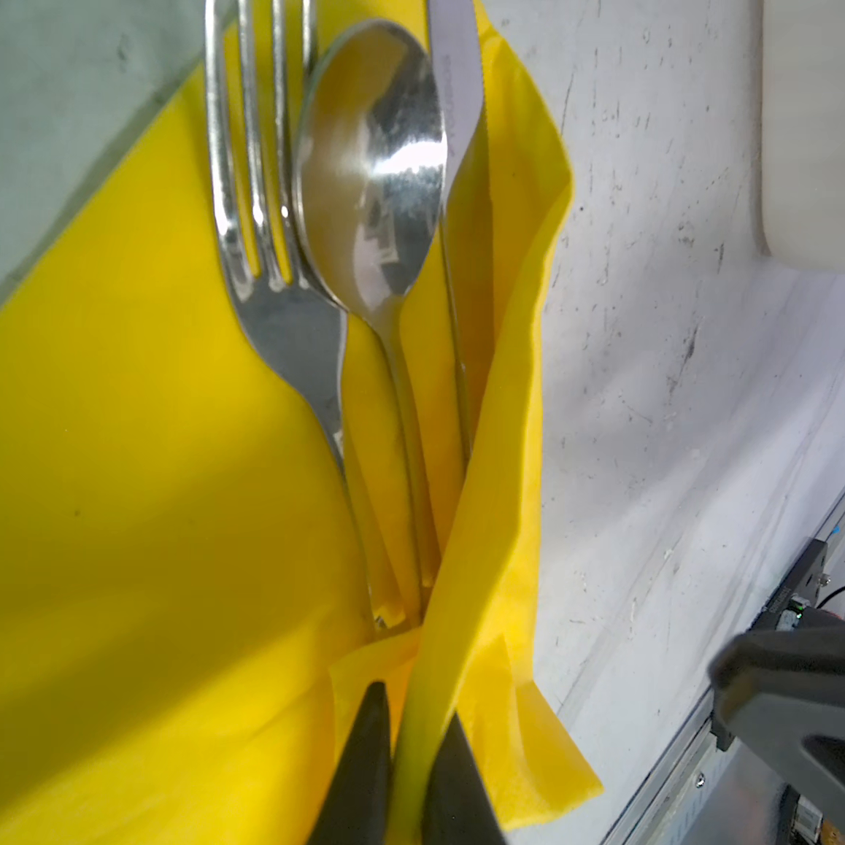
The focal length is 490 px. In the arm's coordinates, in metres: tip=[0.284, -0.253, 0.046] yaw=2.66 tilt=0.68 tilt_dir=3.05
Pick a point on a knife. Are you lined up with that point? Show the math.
Knife: pixel (456, 52)
Where the gripper would land if it went straight down: (336, 641)
Gap right in the image ≈ 0.030 m
Gap up in the image ≈ 0.120 m
Image right, in the arm's axes = (cos(yaw), sin(yaw)) = (cos(2.66), sin(2.66)) = (-0.886, 0.463)
Image up, in the arm's axes = (-sin(yaw), cos(yaw)) = (-0.463, -0.886)
Move = gap right × image right + gap up × image up = 0.030 × (-0.886, 0.463) + 0.120 × (-0.463, -0.886) = (-0.082, -0.092) m
Target = tip + move = (0.284, -0.253) + (-0.082, -0.092) = (0.202, -0.345) m
Distance to move = √((-0.082)² + (-0.092)²) = 0.123 m
Lined up (within 0.02 m)? 0.123 ≥ 0.02, so no
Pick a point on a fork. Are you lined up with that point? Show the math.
Fork: pixel (290, 317)
Where the gripper would land if it went straight down: (336, 641)
Gap right in the image ≈ -0.008 m
Gap up in the image ≈ 0.069 m
Image right, in the arm's axes = (cos(yaw), sin(yaw)) = (cos(2.66), sin(2.66)) = (-0.886, 0.463)
Image up, in the arm's axes = (-sin(yaw), cos(yaw)) = (-0.463, -0.886)
Move = gap right × image right + gap up × image up = -0.008 × (-0.886, 0.463) + 0.069 × (-0.463, -0.886) = (-0.025, -0.065) m
Target = tip + move = (0.284, -0.253) + (-0.025, -0.065) = (0.259, -0.318) m
Distance to move = √((-0.025)² + (-0.065)²) = 0.070 m
Lined up (within 0.02 m)? 0.070 ≥ 0.02, so no
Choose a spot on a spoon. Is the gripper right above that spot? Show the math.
Spoon: pixel (368, 156)
Where the gripper would land if it went straight down: (336, 641)
Gap right in the image ≈ 0.001 m
Gap up in the image ≈ 0.094 m
Image right, in the arm's axes = (cos(yaw), sin(yaw)) = (cos(2.66), sin(2.66)) = (-0.886, 0.463)
Image up, in the arm's axes = (-sin(yaw), cos(yaw)) = (-0.463, -0.886)
Move = gap right × image right + gap up × image up = 0.001 × (-0.886, 0.463) + 0.094 × (-0.463, -0.886) = (-0.044, -0.083) m
Target = tip + move = (0.284, -0.253) + (-0.044, -0.083) = (0.240, -0.336) m
Distance to move = √((-0.044)² + (-0.083)²) = 0.094 m
Lined up (within 0.02 m)? 0.094 ≥ 0.02, so no
